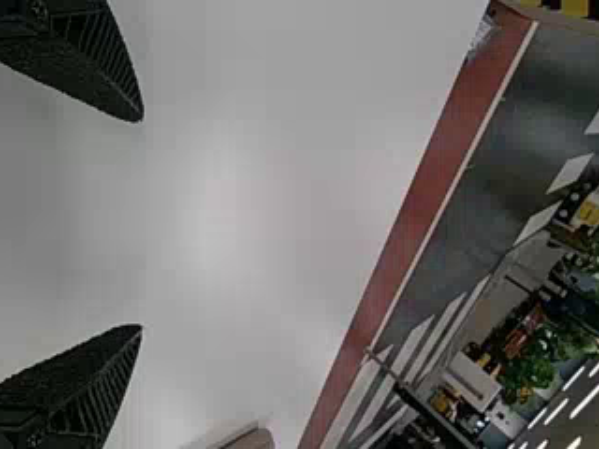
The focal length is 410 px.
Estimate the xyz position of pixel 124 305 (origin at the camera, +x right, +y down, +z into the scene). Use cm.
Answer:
(-11.8, 5.5, 27.3)

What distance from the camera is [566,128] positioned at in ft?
14.577

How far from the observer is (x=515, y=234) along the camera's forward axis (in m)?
5.725

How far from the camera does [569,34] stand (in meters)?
2.984

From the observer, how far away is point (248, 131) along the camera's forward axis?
26.5cm

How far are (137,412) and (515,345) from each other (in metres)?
10.845

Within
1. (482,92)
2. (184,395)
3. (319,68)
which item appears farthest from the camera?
(482,92)

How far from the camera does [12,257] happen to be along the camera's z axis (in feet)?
0.665

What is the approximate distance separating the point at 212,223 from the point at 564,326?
38.672ft

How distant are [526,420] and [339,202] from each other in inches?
464.08

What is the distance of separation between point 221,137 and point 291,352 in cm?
33.5

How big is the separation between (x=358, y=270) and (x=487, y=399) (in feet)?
24.260

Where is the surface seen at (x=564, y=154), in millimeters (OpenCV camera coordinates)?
(3415, -907, 5149)

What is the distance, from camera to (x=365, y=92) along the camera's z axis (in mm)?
326

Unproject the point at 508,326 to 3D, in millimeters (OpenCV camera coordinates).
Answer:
(5010, 2451, 9643)

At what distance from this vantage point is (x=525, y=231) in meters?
6.082

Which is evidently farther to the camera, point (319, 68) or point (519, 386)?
point (519, 386)

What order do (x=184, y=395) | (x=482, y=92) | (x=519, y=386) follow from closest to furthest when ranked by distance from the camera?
1. (x=184, y=395)
2. (x=482, y=92)
3. (x=519, y=386)

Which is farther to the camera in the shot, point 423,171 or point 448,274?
point 448,274

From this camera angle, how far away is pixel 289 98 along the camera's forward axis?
0.273 meters

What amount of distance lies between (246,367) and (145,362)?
14.8 cm

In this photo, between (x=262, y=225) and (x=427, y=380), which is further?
(x=427, y=380)

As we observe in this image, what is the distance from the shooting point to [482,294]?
6.224 metres
